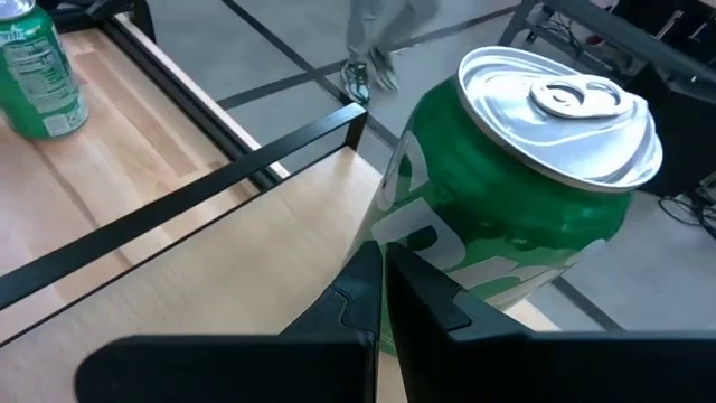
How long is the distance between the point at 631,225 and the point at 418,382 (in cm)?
226.4

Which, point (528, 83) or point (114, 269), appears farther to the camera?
point (114, 269)

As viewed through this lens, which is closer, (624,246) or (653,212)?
(624,246)

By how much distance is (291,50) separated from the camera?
2.074 meters

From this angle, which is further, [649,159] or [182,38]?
[182,38]

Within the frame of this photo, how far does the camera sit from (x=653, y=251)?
1.771 meters

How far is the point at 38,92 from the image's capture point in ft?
1.041

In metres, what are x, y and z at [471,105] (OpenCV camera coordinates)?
(0.030, -0.024, 0.094)

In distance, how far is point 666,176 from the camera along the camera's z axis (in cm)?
192.8

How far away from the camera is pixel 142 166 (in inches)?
14.55

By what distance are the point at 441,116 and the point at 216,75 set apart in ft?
6.320

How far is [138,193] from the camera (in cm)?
35.0

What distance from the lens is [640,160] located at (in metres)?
0.093

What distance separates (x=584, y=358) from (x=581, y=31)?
2972 mm

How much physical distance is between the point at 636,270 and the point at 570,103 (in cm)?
202.4

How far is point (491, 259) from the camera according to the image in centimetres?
10.2

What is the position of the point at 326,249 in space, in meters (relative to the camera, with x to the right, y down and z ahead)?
(-0.016, 0.027, 0.194)

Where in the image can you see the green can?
[448, 269]

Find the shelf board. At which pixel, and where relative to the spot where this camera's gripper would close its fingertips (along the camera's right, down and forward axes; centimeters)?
(214, 269), offset (-7.8, 1.5, 6.3)
